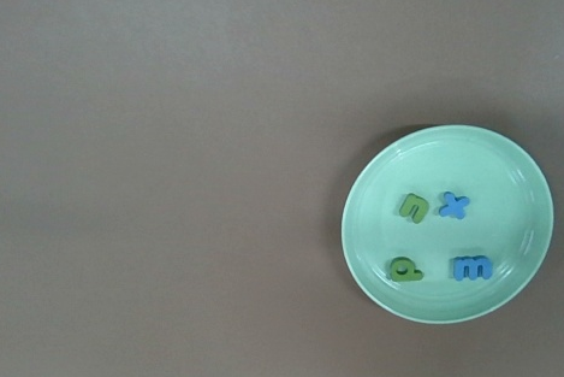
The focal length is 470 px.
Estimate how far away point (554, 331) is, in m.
0.511
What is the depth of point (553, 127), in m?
0.433
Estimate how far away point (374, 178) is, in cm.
45.0
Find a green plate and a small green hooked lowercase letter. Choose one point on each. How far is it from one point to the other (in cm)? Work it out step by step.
Green plate: pixel (437, 255), depth ≈ 48.0 cm
Small green hooked lowercase letter: pixel (403, 270), depth ≈ 48.6 cm
Gap in the image plane ≈ 3.7 cm
Depth gap = 48.6 - 48.0 = 0.6 cm
Straight-line distance = √(gap in the image plane² + depth gap²) = √(3.7² + 0.6²) = 3.7 cm
